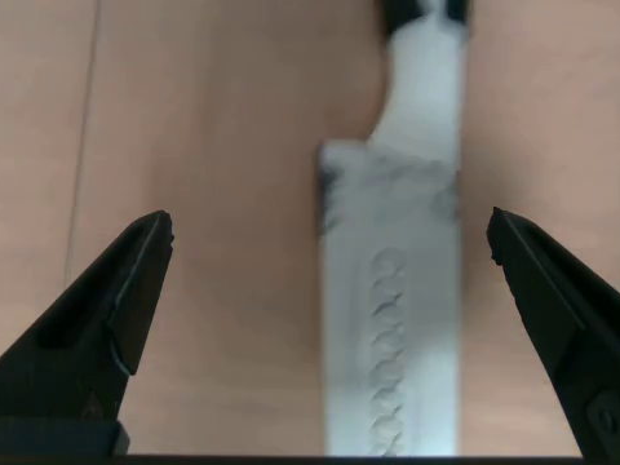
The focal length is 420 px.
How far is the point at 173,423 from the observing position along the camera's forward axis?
0.15 meters

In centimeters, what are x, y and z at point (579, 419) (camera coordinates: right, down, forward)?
(5.8, 4.0, 9.1)

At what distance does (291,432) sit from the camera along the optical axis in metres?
0.15

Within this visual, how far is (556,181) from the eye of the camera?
0.530 feet

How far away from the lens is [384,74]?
0.541 ft

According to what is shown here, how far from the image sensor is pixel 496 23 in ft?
0.54

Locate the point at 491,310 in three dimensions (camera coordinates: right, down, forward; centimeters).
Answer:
(6.7, 2.9, 15.7)

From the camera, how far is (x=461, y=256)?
16.0 cm

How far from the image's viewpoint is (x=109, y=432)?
0.06 meters

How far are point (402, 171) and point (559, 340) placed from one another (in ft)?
0.27

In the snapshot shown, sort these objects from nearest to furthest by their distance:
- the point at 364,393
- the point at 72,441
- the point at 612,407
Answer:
the point at 72,441 → the point at 612,407 → the point at 364,393

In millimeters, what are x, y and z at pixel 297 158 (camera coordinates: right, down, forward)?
(-5, -28, 162)

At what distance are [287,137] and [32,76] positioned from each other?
10.7cm

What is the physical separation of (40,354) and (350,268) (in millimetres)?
104

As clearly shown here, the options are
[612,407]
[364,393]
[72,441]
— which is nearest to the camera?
[72,441]

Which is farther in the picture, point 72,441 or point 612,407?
point 612,407

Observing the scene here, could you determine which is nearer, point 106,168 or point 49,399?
point 49,399

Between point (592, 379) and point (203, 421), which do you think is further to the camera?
point (203, 421)

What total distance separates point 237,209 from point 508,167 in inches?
4.12

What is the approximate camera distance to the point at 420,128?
0.16 metres

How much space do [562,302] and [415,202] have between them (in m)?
0.07

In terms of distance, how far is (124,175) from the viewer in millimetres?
163

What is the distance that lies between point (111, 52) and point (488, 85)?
0.15 metres
